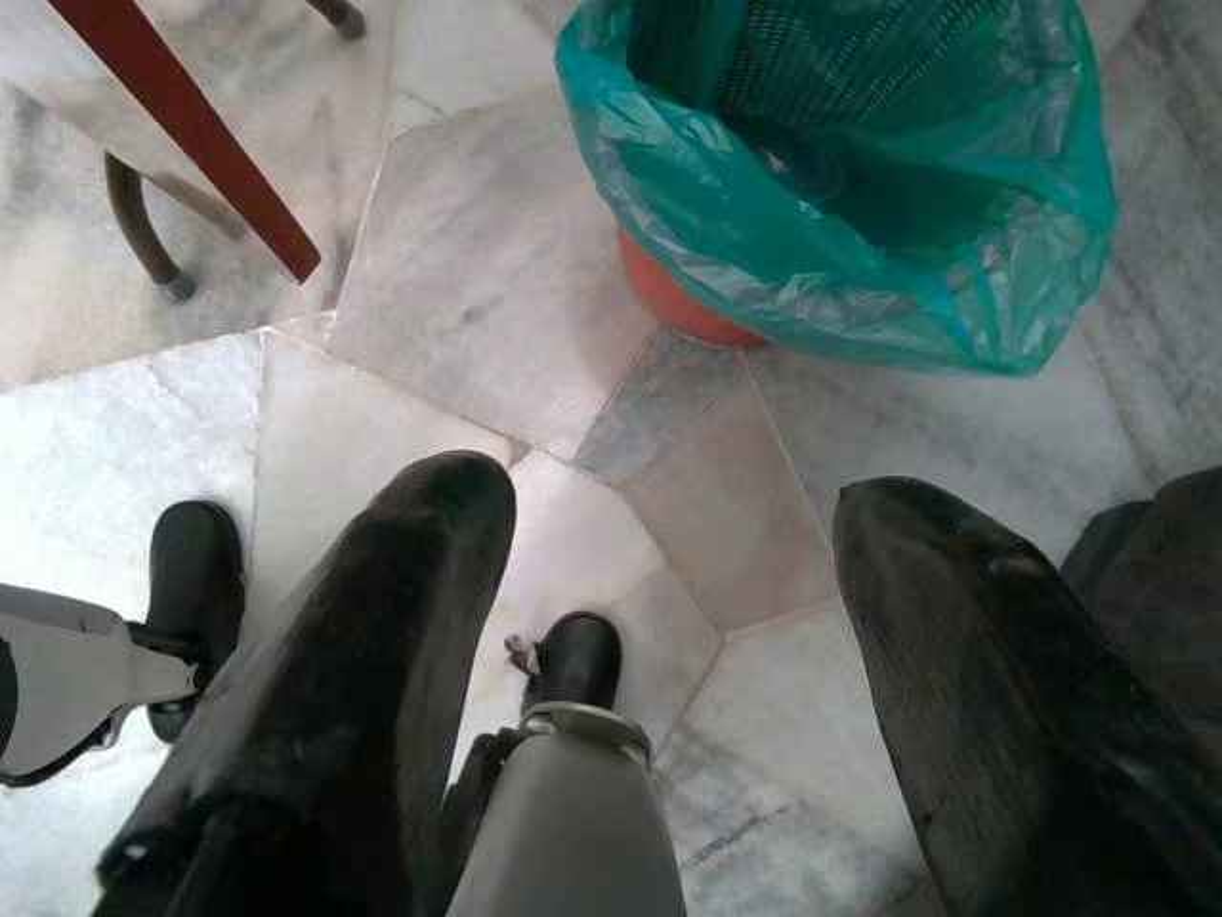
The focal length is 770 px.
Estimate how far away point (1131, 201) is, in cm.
69.1
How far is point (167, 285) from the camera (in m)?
0.63
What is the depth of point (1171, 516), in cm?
54.5
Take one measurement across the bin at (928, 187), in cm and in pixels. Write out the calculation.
True span ≈ 26.0 cm
Edges: (598, 187), (1114, 187)
Apparent span = 1114 - 598 = 516 px
